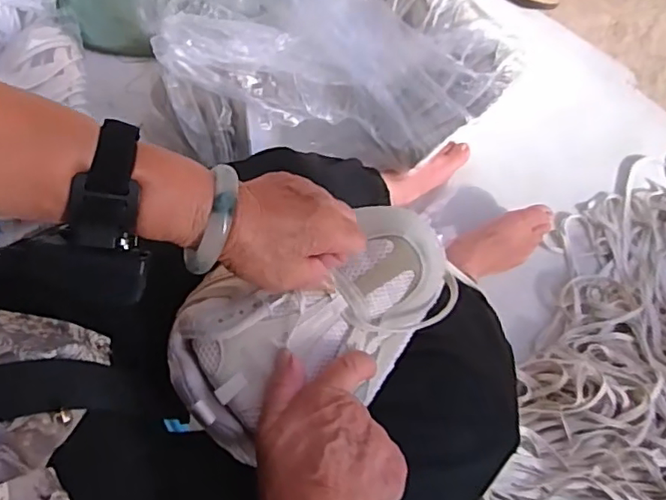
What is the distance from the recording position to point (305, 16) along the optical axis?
80.0 cm

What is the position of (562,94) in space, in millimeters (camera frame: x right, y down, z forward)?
(353, -252, 1013)

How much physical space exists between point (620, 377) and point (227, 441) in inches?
23.73

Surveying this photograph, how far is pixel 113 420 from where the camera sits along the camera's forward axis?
1.052 feet

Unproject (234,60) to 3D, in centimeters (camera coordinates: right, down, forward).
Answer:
(-13.5, -25.1, 74.0)

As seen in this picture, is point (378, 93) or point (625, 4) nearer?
point (378, 93)

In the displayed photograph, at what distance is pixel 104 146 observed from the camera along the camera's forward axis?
29.0 cm

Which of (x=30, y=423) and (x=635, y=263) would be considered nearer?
(x=30, y=423)

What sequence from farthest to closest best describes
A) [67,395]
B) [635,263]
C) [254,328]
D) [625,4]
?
[625,4], [635,263], [254,328], [67,395]

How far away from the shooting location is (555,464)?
2.520 ft

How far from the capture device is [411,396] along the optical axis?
45.8cm

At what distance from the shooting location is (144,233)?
30.6cm

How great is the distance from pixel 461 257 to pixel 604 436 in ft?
0.87

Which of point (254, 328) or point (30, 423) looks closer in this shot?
point (30, 423)

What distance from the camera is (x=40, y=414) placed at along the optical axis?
0.28 meters

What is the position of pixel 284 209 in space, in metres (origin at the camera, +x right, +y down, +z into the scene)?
(-0.032, -0.025, 0.343)

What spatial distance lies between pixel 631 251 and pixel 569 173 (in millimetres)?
141

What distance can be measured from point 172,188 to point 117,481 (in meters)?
0.16

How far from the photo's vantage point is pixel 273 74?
764 mm

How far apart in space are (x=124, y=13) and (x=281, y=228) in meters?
0.77

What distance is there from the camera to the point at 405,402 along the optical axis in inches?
17.84

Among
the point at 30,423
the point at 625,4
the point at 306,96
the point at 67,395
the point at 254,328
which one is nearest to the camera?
the point at 30,423

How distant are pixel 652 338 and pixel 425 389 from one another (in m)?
0.52
